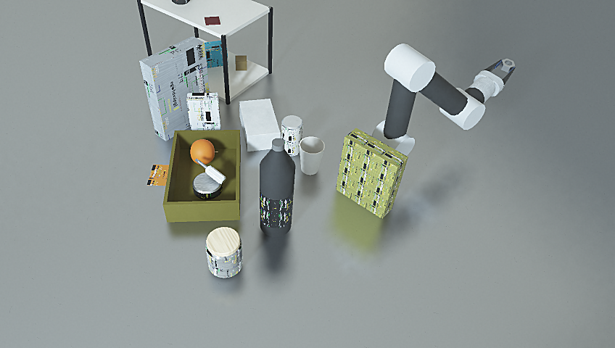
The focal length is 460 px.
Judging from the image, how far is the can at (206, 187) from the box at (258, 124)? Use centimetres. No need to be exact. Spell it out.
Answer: twenty-nine centimetres
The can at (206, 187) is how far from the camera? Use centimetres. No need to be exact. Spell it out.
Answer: one hundred thirty-two centimetres
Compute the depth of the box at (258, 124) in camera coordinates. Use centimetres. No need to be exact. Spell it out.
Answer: one hundred forty-eight centimetres
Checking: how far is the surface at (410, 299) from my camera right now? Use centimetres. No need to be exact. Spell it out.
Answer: one hundred sixteen centimetres
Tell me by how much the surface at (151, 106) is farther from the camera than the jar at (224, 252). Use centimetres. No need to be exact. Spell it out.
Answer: thirty-four centimetres
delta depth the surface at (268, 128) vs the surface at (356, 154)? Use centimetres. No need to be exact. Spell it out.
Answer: twenty-two centimetres
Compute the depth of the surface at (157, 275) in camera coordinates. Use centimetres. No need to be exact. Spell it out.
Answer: one hundred sixteen centimetres
